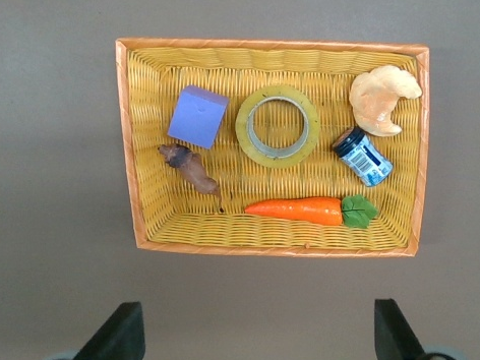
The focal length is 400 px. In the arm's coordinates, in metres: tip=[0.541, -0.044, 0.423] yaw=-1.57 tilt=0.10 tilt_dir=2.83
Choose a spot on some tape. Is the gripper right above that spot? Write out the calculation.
Tape: pixel (278, 125)
Going straight down, the gripper lands at: (284, 142)
Error right in the image ≈ -0.010 m
Error up in the image ≈ 0.025 m
Image right, in the arm's axes = (cos(yaw), sin(yaw)) = (cos(-1.57), sin(-1.57)) = (0.001, -1.000)
Image up, in the arm's axes = (-sin(yaw), cos(yaw)) = (1.000, 0.001)
Move = error right · image right + error up · image up = -0.010 · (0.001, -1.000) + 0.025 · (1.000, 0.001) = (0.025, 0.010) m
New position = tip + move = (0.541, -0.044) + (0.025, 0.010) = (0.566, -0.034) m
Length of the move = √(0.025² + 0.010²) = 0.027 m
Lined up (within 0.02 m)? 0.027 ≥ 0.02, so no
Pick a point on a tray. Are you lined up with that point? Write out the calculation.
Tray: pixel (263, 47)
Going straight down, the gripper lands at: (284, 142)
Error right in the image ≈ -0.023 m
Error up in the image ≈ 0.130 m
Image right, in the arm's axes = (cos(yaw), sin(yaw)) = (cos(-1.57), sin(-1.57)) = (0.001, -1.000)
Image up, in the arm's axes = (-sin(yaw), cos(yaw)) = (1.000, 0.001)
Move = error right · image right + error up · image up = -0.023 · (0.001, -1.000) + 0.130 · (1.000, 0.001) = (0.130, 0.023) m
New position = tip + move = (0.541, -0.044) + (0.130, 0.023) = (0.671, -0.021) m
Length of the move = √(0.130² + 0.023²) = 0.132 m
Lined up (within 0.02 m)? 0.132 ≥ 0.02, so no
